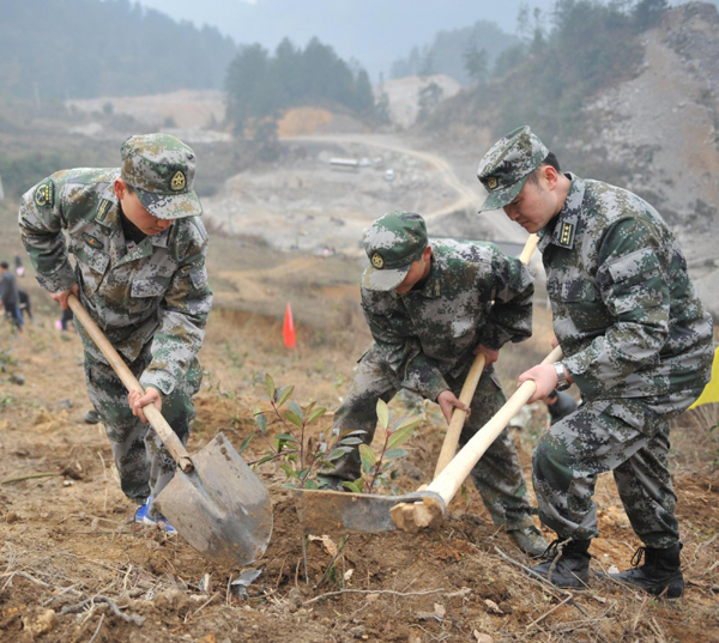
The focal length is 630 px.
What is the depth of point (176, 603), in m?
2.08
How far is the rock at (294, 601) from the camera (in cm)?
225.0
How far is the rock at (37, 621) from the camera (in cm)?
191.9
